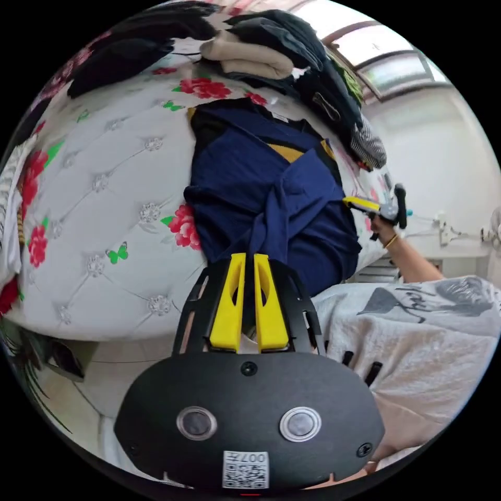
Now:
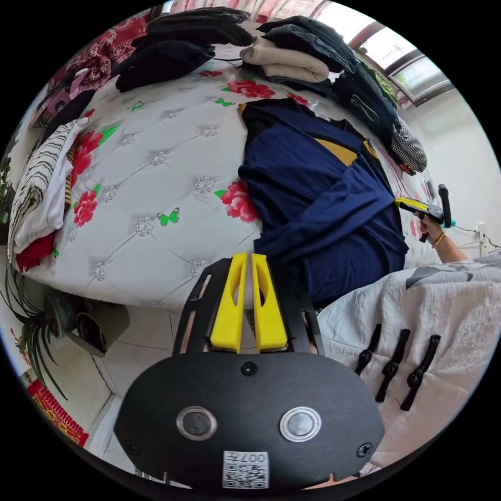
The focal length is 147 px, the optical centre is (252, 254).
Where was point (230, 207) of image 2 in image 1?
[180, 236]
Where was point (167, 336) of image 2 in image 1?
[138, 349]
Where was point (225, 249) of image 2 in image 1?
[178, 282]
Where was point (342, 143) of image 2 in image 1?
[298, 146]
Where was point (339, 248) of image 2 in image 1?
[292, 261]
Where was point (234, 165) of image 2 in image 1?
[180, 185]
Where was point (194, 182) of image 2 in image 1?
[140, 210]
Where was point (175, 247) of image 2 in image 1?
[130, 285]
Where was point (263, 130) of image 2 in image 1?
[213, 139]
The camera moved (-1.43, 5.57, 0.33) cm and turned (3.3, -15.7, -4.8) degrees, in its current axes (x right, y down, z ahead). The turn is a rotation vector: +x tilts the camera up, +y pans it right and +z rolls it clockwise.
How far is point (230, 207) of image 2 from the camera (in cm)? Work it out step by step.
Match in image 1: (180, 236)
Lens distortion: too large to triangulate
Estimated depth ≈ 23.8 cm
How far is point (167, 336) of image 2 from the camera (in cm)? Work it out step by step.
Match in image 1: (138, 349)
Lens distortion: too large to triangulate
Estimated depth ≈ 84.6 cm
